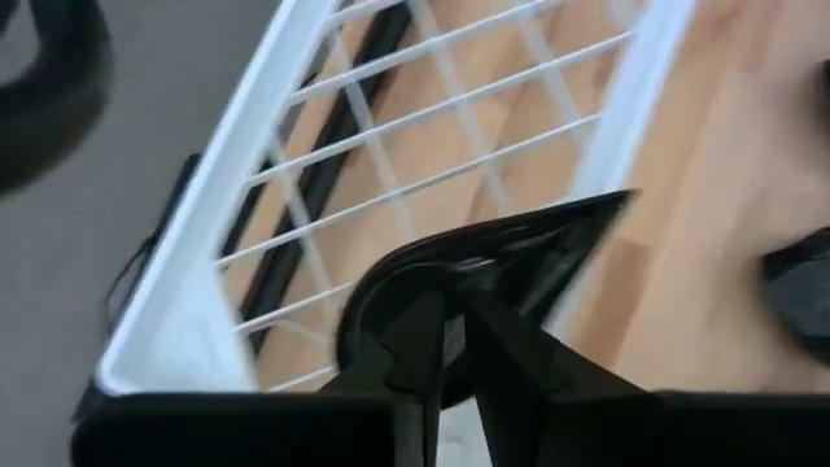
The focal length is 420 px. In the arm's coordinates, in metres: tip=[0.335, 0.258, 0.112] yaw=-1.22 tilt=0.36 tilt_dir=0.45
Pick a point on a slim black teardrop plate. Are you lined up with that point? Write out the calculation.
Slim black teardrop plate: at (519, 253)
Where the gripper would land: (443, 266)
Gap right in the picture ≈ 0.017 m
Gap up in the picture ≈ 0.015 m
Picture right, in the arm's axes = (cos(yaw), sin(yaw)) = (cos(-1.22), sin(-1.22)) = (0.344, -0.939)
Picture up, in the arm's axes = (-sin(yaw), cos(yaw)) = (0.939, 0.344)
Move = gap right × picture right + gap up × picture up = 0.017 × (0.344, -0.939) + 0.015 × (0.939, 0.344) = (0.020, -0.011) m
Target = tip + move = (0.335, 0.258) + (0.020, -0.011) = (0.355, 0.247) m
Length of the move = √(0.020² + (-0.011)²) = 0.023 m
Lined up (within 0.02 m)? 0.023 ≥ 0.02, so no
